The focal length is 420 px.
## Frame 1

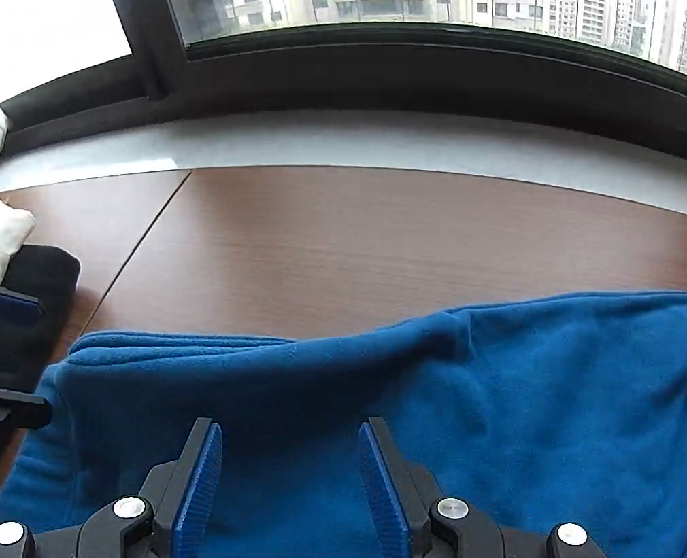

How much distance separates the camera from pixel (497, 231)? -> 11.9 in
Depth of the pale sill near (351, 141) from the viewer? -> 16.1 in
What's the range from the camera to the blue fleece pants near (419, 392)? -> 7.5 in
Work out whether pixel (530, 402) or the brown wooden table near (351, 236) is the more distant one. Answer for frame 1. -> the brown wooden table near (351, 236)
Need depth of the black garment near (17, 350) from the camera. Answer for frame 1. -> 8.7 in
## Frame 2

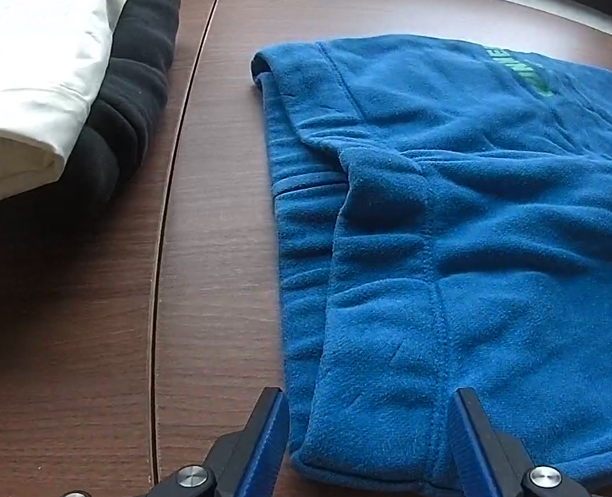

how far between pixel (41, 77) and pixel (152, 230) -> 3.2 in
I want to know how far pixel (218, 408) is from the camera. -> 5.2 in
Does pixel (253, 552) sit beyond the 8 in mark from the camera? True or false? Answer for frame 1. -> false
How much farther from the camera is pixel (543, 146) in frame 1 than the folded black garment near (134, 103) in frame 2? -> 8.4 in
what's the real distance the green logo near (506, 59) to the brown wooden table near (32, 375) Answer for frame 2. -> 13.3 in
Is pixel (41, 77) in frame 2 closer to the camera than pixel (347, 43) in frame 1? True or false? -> true
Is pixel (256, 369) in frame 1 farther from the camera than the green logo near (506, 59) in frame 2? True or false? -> false
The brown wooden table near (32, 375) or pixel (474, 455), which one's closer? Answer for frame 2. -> pixel (474, 455)
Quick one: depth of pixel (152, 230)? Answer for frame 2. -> 6.8 in
